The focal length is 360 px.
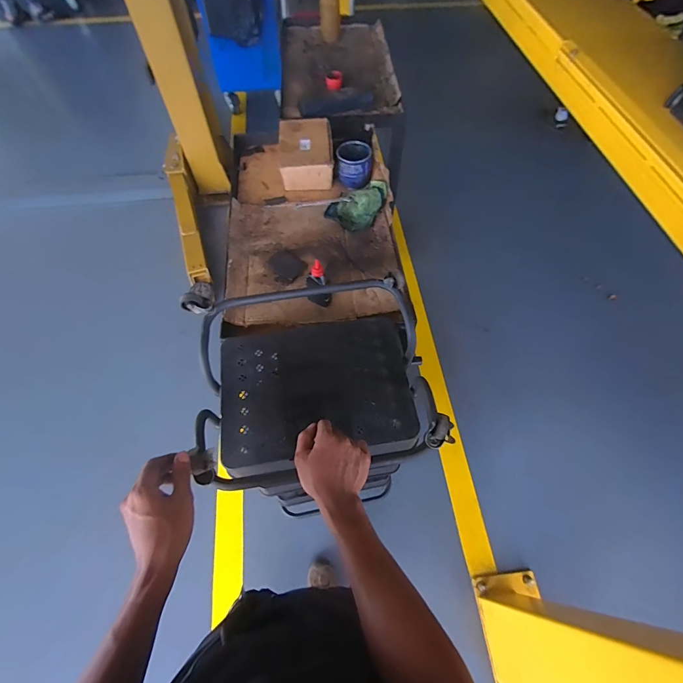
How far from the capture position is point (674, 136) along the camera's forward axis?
112.9cm

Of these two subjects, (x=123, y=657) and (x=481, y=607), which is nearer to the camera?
(x=123, y=657)

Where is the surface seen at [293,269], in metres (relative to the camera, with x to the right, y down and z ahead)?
(-0.129, -0.193, 0.974)

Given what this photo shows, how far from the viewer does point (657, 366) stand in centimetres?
180.9

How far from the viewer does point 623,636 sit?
2.990 feet

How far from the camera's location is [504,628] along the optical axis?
118.0 centimetres

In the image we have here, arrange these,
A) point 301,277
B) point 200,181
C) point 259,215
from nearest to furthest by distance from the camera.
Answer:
point 301,277, point 259,215, point 200,181

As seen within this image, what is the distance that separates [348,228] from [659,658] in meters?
1.227

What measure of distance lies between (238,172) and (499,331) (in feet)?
7.046

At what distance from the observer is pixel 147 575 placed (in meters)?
0.406

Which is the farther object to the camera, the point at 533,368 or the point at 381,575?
the point at 533,368

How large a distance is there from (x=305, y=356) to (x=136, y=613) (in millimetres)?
462

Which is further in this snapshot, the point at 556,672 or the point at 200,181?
the point at 200,181

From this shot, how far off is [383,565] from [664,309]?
205.8cm

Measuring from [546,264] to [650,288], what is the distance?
68.7cm

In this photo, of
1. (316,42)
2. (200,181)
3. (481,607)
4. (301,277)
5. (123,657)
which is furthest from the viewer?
(200,181)

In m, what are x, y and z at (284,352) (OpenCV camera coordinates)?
(-0.118, 0.024, 0.746)

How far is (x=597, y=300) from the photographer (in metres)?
2.115

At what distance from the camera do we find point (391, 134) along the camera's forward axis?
137.7 centimetres

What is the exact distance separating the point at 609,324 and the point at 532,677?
1.736 metres

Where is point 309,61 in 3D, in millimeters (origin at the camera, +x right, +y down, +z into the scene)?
(-141, -1234, 1607)

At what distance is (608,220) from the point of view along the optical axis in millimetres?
2132

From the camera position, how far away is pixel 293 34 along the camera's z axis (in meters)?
1.651
